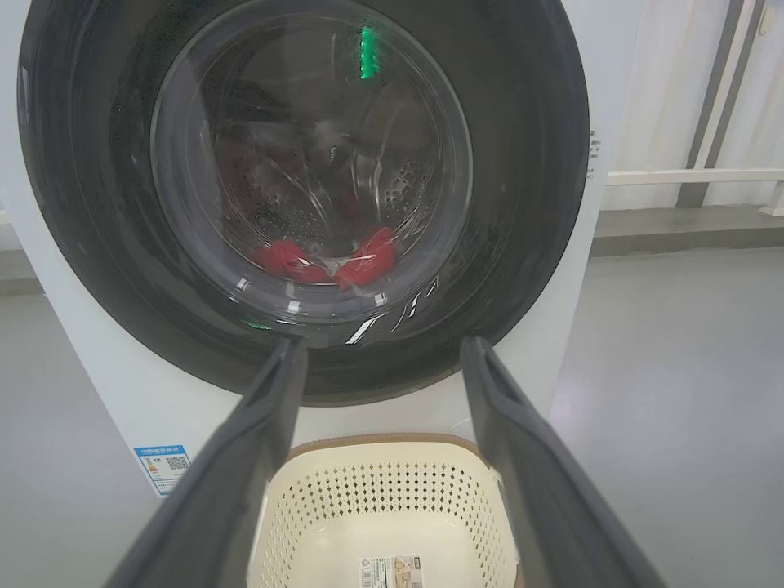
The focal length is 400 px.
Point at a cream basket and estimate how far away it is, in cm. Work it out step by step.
Location: (373, 496)
Opposite edges: (382, 435), (382, 557)
Size in pixels = 557 − 435 = 122 px
Real size ≈ 16.9 cm
Distance from the camera = focal length × real size / size in pixels = 400 × 16.9 / 122 = 55.4 cm
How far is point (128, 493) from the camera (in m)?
0.637
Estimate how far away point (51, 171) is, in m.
0.318
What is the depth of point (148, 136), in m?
0.354
